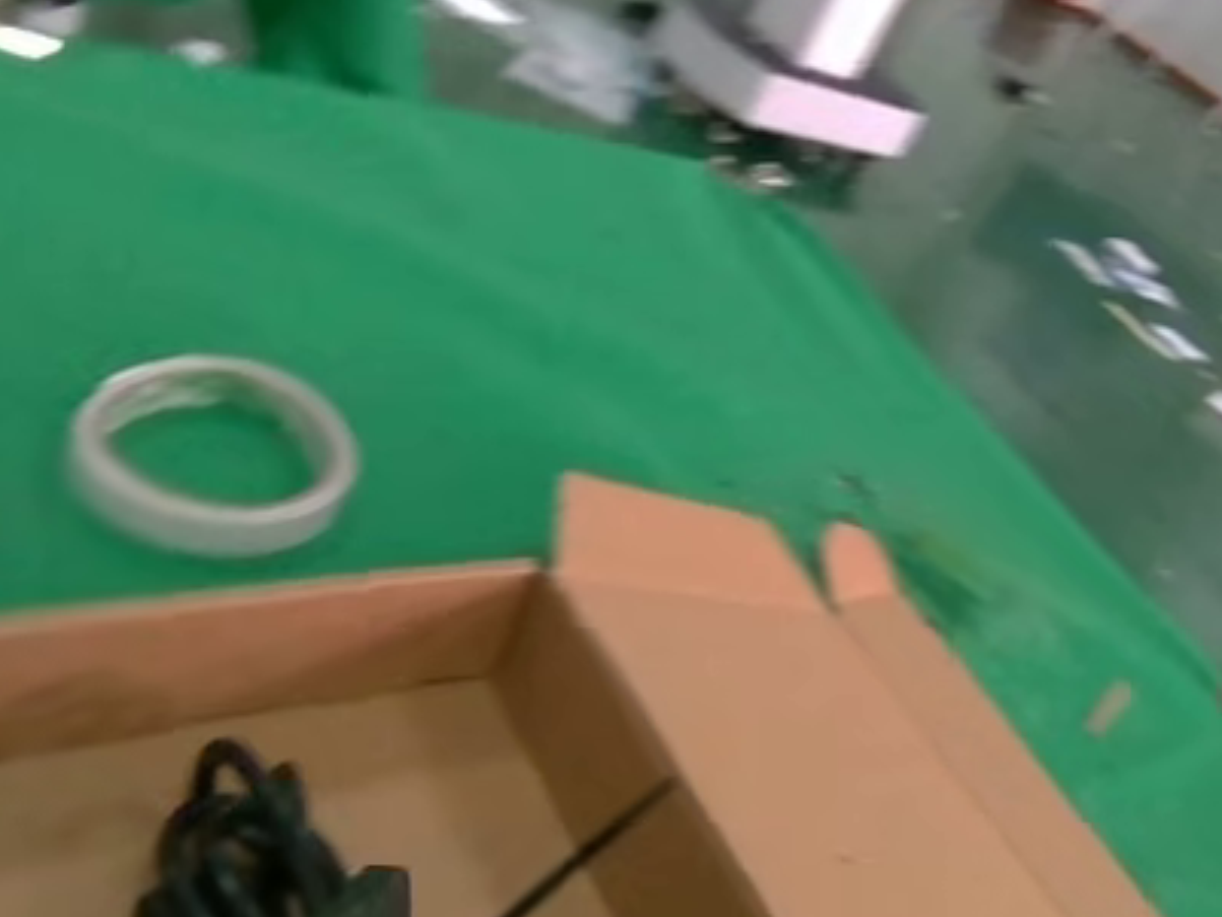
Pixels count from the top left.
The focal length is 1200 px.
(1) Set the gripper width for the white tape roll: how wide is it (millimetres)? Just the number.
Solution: 94
